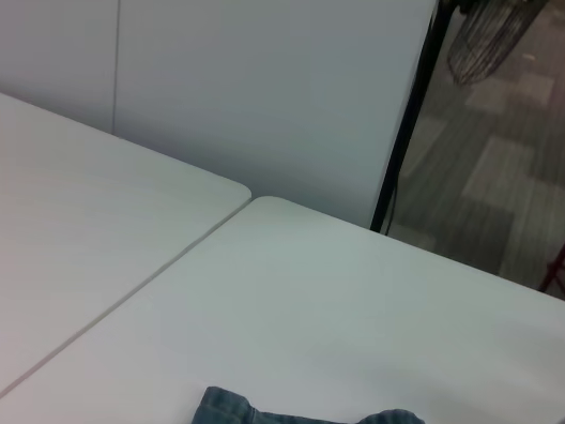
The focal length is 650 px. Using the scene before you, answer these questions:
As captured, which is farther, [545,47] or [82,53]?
[545,47]

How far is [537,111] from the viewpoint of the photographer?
3.880 metres

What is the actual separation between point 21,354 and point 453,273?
1.567ft

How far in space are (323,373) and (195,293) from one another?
15.4 cm

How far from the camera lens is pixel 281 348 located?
59.5 centimetres

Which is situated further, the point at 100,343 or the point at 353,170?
the point at 353,170

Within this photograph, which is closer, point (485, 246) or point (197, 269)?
point (197, 269)

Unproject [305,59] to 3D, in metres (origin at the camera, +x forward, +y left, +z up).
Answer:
(0.823, -0.029, 0.191)

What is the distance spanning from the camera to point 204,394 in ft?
1.662

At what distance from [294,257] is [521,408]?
0.282 m

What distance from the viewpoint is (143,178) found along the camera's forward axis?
0.842m

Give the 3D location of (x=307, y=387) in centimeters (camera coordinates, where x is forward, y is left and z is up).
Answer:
(55.6, -2.2, -15.0)

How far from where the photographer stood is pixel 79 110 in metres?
0.979

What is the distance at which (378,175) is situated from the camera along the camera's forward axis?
855 mm

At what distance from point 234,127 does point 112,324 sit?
39.3 cm

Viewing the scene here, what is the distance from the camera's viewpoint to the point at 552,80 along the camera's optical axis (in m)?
4.569

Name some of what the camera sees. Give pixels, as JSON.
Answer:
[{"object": "stand", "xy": [413, 108]}]

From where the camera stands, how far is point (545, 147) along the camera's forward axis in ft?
10.990
